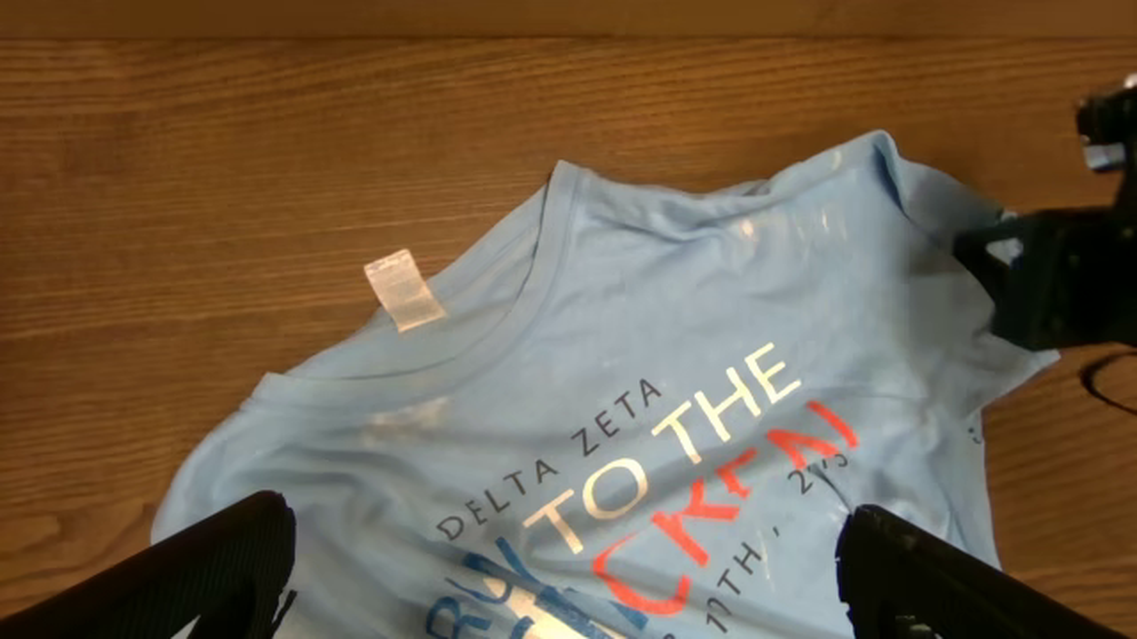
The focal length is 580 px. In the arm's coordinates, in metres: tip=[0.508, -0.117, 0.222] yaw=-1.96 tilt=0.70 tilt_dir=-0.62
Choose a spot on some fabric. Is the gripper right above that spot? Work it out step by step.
Fabric: pixel (574, 464)
Where the gripper would land: (485, 474)
Offset right in the image ≈ 0.048 m
Offset up in the image ≈ 0.006 m
Image right, in the arm's axes = (cos(yaw), sin(yaw)) = (cos(-1.96), sin(-1.96)) = (-0.379, -0.925)
Image up, in the arm's axes = (-sin(yaw), cos(yaw)) = (0.925, -0.379)
Move = offset right × image right + offset up × image up = 0.048 × (-0.379, -0.925) + 0.006 × (0.925, -0.379) = (-0.013, -0.047) m
Goal = tip + move = (0.508, -0.117) + (-0.013, -0.047) = (0.495, -0.164) m
Distance to move = √((-0.013)² + (-0.047)²) = 0.049 m
Lined up (within 0.02 m)? 0.049 ≥ 0.02, so no
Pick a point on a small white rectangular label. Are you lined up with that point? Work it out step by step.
Small white rectangular label: pixel (393, 274)
Where the gripper would land: (485, 474)
Offset right in the image ≈ -0.056 m
Offset up in the image ≈ 0.109 m
Image right, in the arm's axes = (cos(yaw), sin(yaw)) = (cos(-1.96), sin(-1.96)) = (-0.379, -0.925)
Image up, in the arm's axes = (-sin(yaw), cos(yaw)) = (0.925, -0.379)
Move = offset right × image right + offset up × image up = -0.056 × (-0.379, -0.925) + 0.109 × (0.925, -0.379) = (0.122, 0.010) m
Goal = tip + move = (0.508, -0.117) + (0.122, 0.010) = (0.630, -0.107) m
Distance to move = √(0.122² + 0.010²) = 0.122 m
Lined up (within 0.02 m)? 0.122 ≥ 0.02, so no
